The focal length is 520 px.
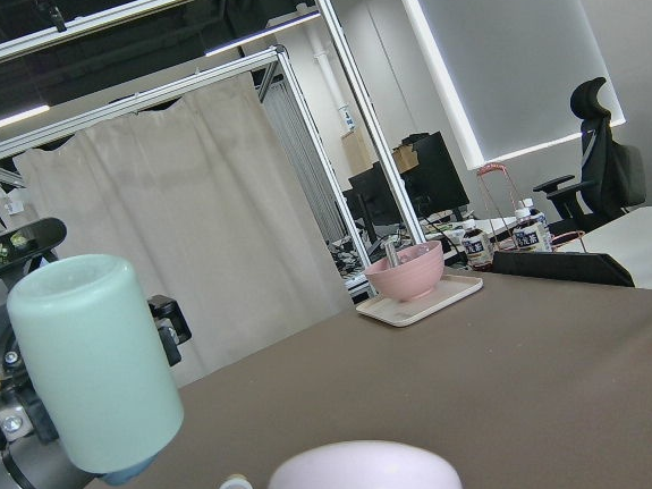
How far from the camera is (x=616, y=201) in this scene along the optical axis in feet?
9.015

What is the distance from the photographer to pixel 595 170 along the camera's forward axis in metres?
2.764

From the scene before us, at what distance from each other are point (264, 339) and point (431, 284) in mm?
913

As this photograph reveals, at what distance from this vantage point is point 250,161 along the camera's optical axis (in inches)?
76.94

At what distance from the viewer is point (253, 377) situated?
115.4 centimetres

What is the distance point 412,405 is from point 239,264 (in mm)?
1316

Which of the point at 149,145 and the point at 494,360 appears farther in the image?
the point at 149,145

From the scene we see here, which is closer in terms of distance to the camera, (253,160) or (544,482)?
(544,482)

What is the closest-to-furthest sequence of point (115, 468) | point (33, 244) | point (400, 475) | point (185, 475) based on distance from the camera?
point (400, 475)
point (115, 468)
point (33, 244)
point (185, 475)

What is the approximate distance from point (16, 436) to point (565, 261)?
866 millimetres

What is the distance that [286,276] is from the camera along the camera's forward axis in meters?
1.969

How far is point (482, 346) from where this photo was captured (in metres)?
0.804

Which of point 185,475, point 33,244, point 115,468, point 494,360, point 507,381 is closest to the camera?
point 115,468

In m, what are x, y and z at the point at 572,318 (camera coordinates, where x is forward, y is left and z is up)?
(0.771, -0.360, -0.108)

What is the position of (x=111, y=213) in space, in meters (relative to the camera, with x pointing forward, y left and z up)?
(1.866, 0.765, 0.110)

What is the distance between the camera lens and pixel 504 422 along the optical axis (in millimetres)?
580

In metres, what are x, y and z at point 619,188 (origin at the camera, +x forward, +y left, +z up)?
(2.717, -1.520, 0.288)

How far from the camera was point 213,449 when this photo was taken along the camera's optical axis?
844mm

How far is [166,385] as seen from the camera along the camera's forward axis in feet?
1.120

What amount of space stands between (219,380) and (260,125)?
3.514 feet

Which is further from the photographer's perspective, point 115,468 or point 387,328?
point 387,328

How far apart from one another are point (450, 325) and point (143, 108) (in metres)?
1.485

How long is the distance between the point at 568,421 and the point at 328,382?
0.463 metres
